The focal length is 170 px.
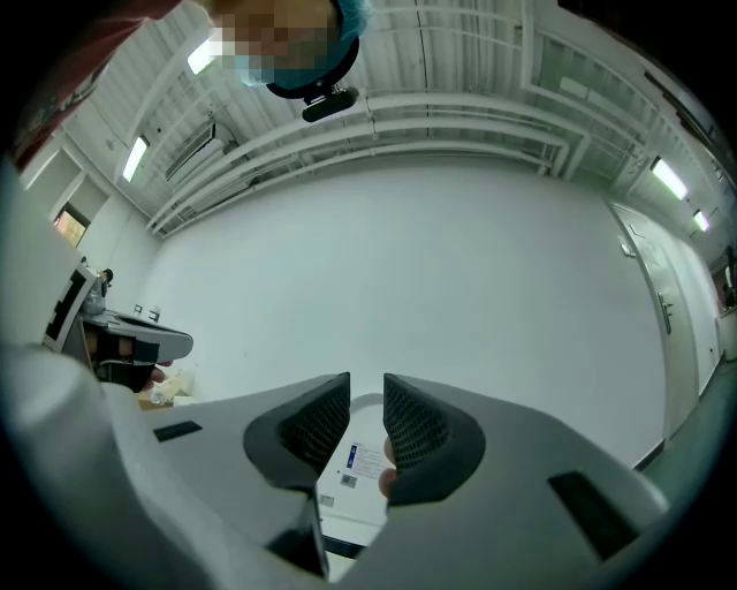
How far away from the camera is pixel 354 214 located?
3.291 feet

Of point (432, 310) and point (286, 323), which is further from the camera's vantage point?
point (286, 323)

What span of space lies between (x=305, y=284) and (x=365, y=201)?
25.43 inches

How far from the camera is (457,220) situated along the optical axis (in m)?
0.827

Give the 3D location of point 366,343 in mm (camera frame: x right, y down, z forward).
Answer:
(1, 207, 668)

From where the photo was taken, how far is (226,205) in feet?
5.433

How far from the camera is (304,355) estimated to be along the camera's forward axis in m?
0.703

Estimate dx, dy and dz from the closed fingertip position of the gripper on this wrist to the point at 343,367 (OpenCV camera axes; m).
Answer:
(-0.083, 0.244, 0.541)

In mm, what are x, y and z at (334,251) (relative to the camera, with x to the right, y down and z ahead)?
(-171, -211, 908)

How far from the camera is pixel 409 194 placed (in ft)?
3.242

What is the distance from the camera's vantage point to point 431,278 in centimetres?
72.5

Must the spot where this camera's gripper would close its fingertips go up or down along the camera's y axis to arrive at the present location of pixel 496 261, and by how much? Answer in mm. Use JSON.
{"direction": "up", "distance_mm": 193}

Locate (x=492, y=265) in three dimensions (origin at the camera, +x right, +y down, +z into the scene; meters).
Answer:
(0.570, -0.117, 0.685)

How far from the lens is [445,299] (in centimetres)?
67.4

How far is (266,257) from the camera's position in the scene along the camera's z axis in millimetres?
1029

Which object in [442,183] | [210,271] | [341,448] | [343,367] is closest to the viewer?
[341,448]

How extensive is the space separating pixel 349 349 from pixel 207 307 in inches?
44.47

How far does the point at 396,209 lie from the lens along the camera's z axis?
0.950 m

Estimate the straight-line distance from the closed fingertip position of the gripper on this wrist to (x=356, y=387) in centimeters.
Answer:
58.6

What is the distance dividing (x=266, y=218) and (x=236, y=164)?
0.827m

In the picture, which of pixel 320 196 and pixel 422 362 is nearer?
pixel 422 362

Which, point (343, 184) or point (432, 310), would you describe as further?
point (343, 184)

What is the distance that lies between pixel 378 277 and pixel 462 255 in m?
0.407

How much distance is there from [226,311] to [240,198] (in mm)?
1440

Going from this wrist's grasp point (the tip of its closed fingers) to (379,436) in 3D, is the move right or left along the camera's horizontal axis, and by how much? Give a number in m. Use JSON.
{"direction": "right", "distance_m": 0.049}

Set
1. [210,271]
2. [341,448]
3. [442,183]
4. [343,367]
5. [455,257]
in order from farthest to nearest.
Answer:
[210,271]
[442,183]
[455,257]
[343,367]
[341,448]

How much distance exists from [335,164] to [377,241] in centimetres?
103.6
